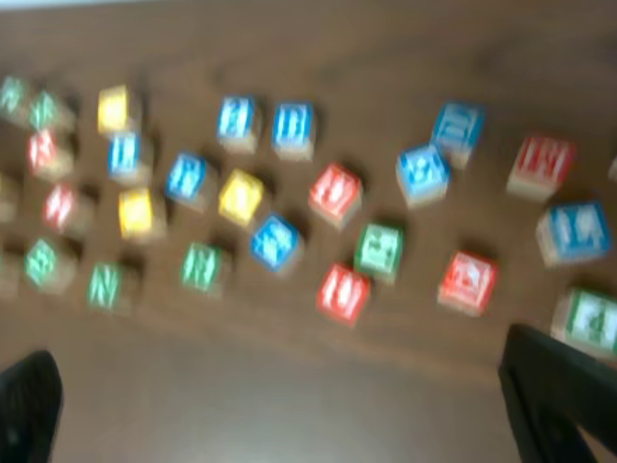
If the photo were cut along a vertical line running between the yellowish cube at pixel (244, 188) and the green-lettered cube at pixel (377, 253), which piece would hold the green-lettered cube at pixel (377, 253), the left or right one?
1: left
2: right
2

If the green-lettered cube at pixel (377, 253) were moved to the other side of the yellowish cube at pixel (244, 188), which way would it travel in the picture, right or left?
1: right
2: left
2

